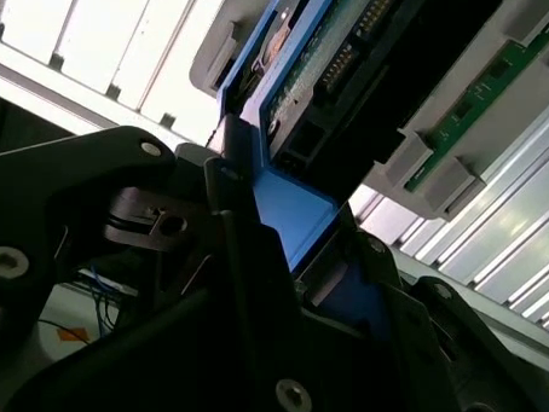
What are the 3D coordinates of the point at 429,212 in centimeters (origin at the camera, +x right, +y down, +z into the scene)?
(11.2, 0.4, 35.6)

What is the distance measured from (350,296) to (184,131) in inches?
9.37

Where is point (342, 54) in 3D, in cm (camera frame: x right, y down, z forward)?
(1.6, -3.6, 11.4)

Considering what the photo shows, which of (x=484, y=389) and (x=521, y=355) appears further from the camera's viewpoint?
(x=521, y=355)

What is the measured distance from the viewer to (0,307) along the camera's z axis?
2.42 inches

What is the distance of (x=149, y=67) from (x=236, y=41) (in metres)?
0.06

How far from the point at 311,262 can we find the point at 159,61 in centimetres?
21.3

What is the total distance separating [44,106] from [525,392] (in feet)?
1.02

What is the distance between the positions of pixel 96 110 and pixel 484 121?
256 millimetres

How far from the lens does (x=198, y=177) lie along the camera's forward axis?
4.60 inches

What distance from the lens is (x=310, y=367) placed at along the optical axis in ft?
0.23

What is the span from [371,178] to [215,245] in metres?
0.26

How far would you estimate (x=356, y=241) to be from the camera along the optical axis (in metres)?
0.12

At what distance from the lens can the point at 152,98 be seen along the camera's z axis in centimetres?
31.1

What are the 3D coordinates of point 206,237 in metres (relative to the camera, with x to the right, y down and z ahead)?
(-0.014, 0.006, 0.095)

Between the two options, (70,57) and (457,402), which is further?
(70,57)

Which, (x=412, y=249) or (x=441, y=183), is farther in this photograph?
(x=412, y=249)

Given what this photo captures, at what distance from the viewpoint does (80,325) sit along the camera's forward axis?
1.36 metres

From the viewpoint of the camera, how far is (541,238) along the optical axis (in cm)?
38.1

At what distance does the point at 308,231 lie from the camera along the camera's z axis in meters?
0.13

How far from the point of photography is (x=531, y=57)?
0.27 metres

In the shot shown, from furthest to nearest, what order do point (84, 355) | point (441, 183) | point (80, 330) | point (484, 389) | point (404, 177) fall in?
point (80, 330) > point (441, 183) > point (404, 177) > point (484, 389) > point (84, 355)

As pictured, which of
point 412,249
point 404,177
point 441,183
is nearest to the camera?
point 404,177
